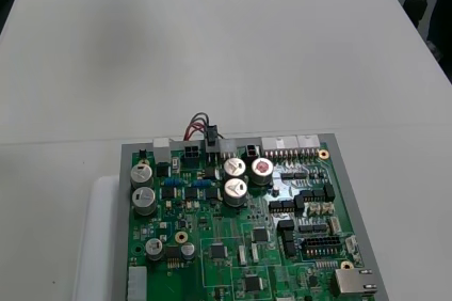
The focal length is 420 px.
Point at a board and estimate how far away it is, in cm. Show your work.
Location: (252, 255)
Edges: (127, 234), (350, 221)
Apparent size = √((350 - 127)² + (234 - 221)²) = 223 px
Actual size ≈ 17.3 cm
Depth = focal length × actual size / apparent size = 420 × 17.3 / 223 = 32.6 cm
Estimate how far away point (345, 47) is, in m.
0.682
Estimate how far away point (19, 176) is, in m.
0.523
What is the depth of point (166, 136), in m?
0.563
